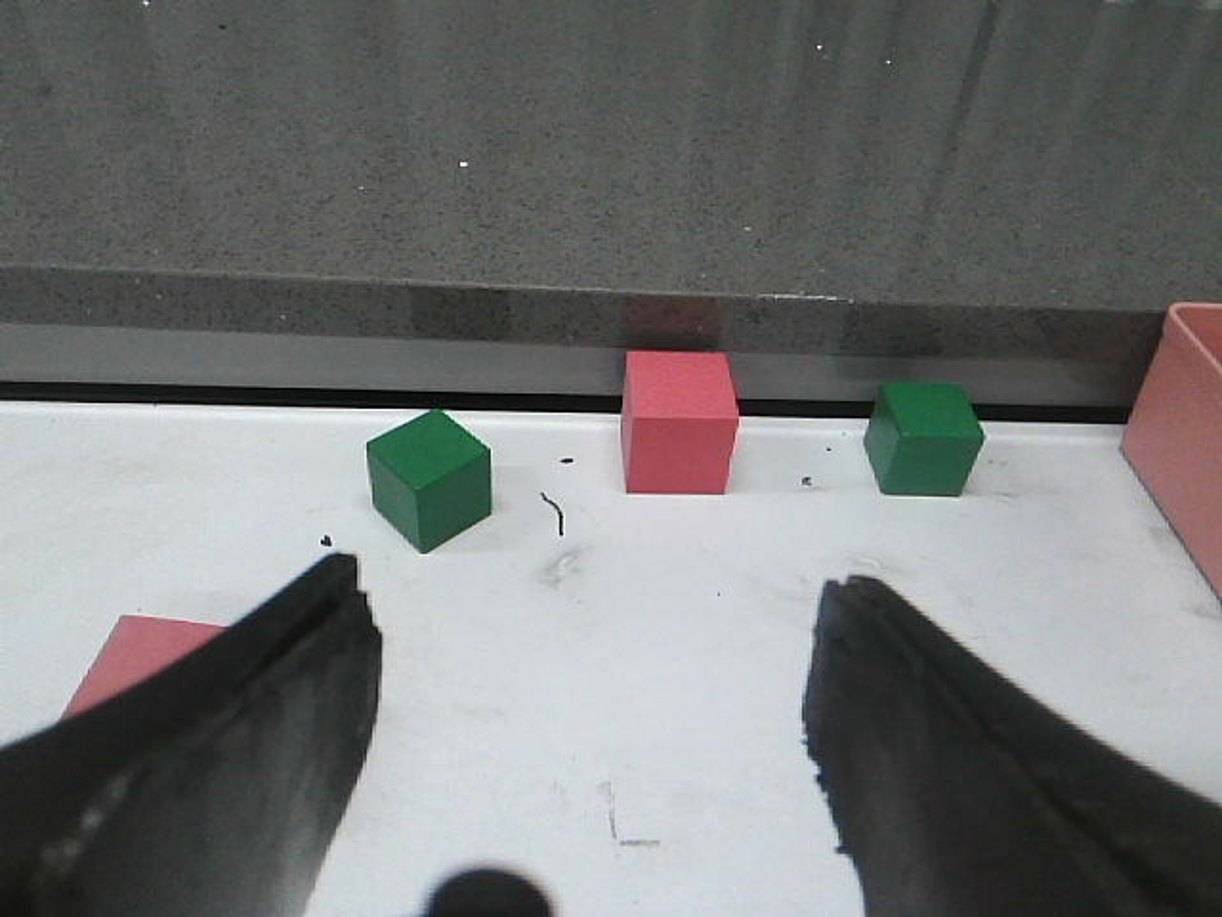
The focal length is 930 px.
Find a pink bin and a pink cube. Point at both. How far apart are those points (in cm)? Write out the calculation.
Pink bin: at (1173, 434), depth ≈ 54.2 cm
Pink cube: at (680, 402), depth ≈ 51.7 cm
Difference in the image plane ≈ 28.5 cm
Depth difference = 54.2 - 51.7 = 2.5 cm
Distance = √(difference in the image plane² + depth difference²) = √(28.5² + 2.5²) = 28.6 cm
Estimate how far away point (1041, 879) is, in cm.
7.0
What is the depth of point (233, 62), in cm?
75.3
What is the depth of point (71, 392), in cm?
58.3
